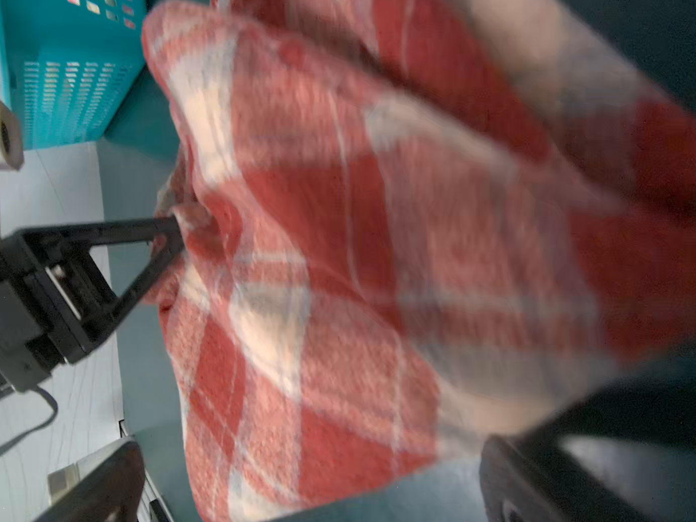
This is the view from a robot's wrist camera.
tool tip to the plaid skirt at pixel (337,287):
2.0 in
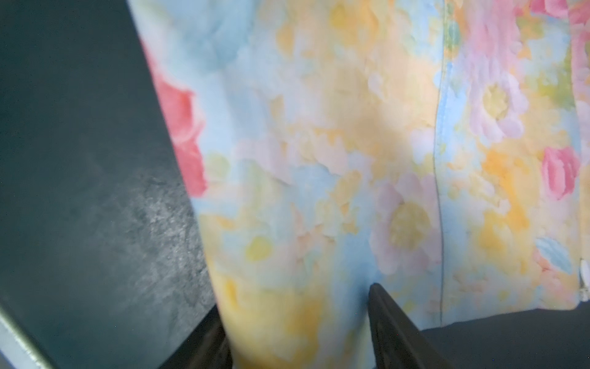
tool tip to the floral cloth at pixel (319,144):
2.6 in
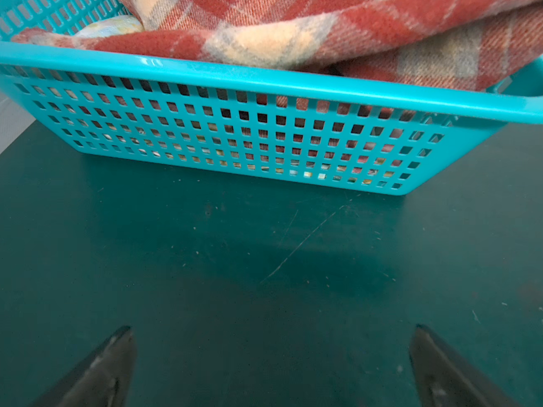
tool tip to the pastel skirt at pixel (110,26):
10.8 in
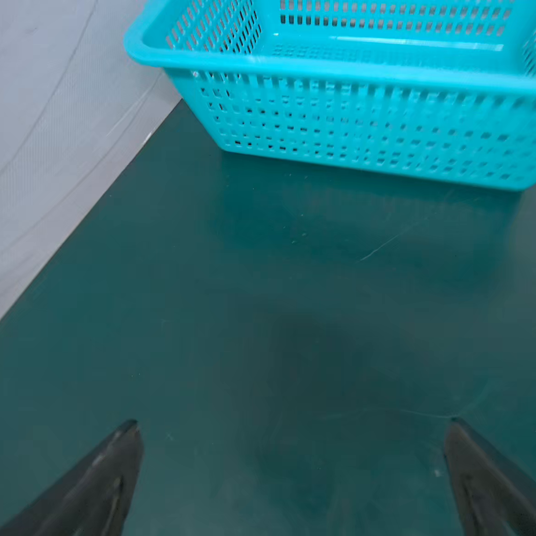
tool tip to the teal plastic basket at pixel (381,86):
7.4 in
